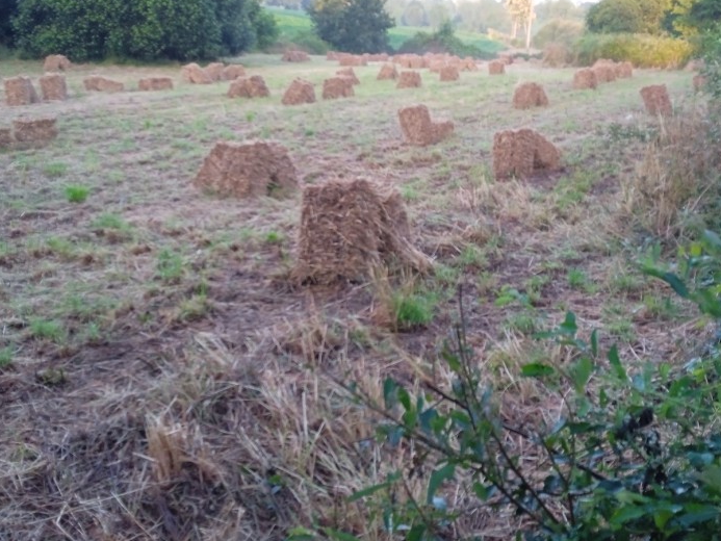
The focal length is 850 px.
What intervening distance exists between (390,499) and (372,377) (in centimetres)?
170

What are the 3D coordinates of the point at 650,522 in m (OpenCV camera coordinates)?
(0.57, 0.49, 1.62)

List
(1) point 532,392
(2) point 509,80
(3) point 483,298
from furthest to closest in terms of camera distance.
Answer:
(2) point 509,80 → (3) point 483,298 → (1) point 532,392

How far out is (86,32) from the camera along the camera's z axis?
2788cm

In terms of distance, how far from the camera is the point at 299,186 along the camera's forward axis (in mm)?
7539

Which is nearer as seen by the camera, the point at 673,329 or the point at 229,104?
the point at 673,329

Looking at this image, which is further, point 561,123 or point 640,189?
point 561,123

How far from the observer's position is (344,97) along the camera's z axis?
15419mm

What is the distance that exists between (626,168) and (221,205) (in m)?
3.75

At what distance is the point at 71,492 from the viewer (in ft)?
10.6

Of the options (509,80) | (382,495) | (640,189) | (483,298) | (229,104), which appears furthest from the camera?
(509,80)

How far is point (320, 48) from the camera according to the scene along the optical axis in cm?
4034

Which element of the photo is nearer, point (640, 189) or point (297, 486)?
point (297, 486)

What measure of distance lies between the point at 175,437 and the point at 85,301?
1718 millimetres

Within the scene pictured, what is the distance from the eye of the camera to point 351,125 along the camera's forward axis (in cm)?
1145

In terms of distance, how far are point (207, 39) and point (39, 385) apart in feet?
86.7

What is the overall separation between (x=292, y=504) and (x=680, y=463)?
60.4 inches

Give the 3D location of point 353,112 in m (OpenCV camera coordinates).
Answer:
(-0.11, -2.39, 12.91)

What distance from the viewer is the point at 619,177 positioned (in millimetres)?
7450

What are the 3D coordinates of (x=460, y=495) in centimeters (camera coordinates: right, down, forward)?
(36, 81, 303)

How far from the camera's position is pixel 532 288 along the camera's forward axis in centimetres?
492

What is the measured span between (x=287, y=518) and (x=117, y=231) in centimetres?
353

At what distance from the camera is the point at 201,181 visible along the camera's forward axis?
24.5 ft
